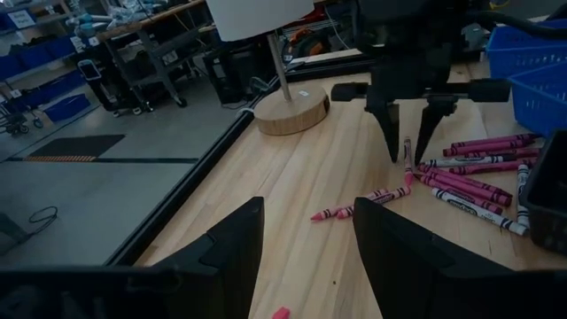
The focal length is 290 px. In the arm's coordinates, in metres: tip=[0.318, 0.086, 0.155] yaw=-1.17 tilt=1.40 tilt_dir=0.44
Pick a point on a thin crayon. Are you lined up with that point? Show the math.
Thin crayon: pixel (507, 224)
Spot straight below the gripper: below the image
Offset right in the image ≈ 0.151 m
Offset up in the image ≈ 0.102 m
Image right, in the arm's axes = (cos(yaw), sin(yaw)) = (cos(-1.17), sin(-1.17)) = (0.390, -0.921)
Image up, in the arm's axes = (-sin(yaw), cos(yaw)) = (0.921, 0.390)
Move = offset right * image right + offset up * image up = 0.151 * (0.390, -0.921) + 0.102 * (0.921, 0.390) = (0.153, -0.099) m
Goal = tip + move = (0.318, 0.086) + (0.153, -0.099) = (0.471, -0.013) m
Length of the move = sqrt(0.153^2 + (-0.099)^2) = 0.182 m
Lined up (within 0.02 m)? 0.182 >= 0.02, so no
